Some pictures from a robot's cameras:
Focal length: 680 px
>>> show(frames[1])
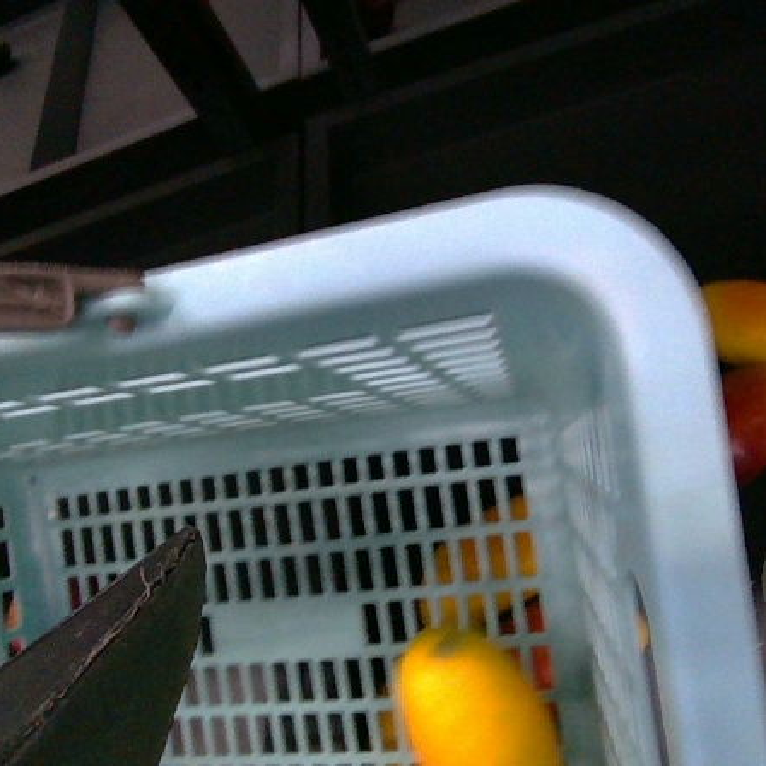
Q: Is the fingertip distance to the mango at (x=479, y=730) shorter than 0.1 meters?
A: no
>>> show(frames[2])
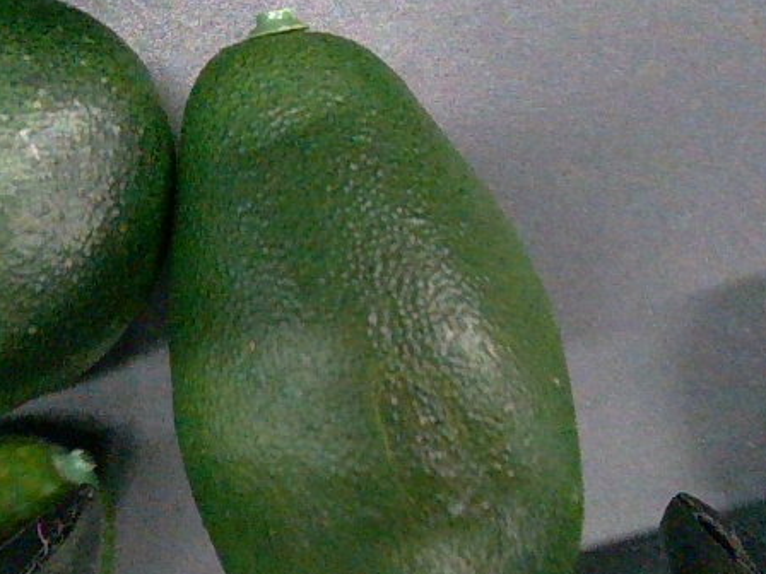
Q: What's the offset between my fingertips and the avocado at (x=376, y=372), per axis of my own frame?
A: left: 0.002 meters, up: 0.032 meters and back: 0.013 meters
